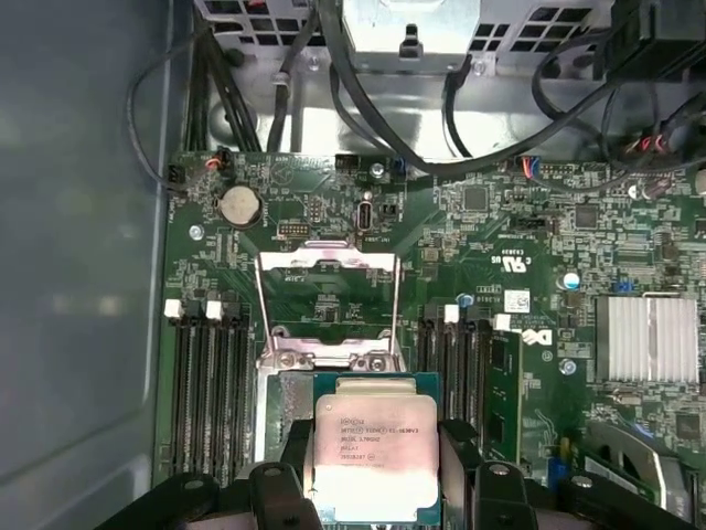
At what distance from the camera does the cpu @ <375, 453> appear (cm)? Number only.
15.2
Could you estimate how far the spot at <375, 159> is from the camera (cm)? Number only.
23.2
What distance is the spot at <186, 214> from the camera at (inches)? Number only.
9.1
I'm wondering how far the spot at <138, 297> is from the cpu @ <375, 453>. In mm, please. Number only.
135
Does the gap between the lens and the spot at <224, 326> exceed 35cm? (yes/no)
No.
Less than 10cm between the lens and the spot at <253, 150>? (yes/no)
No.
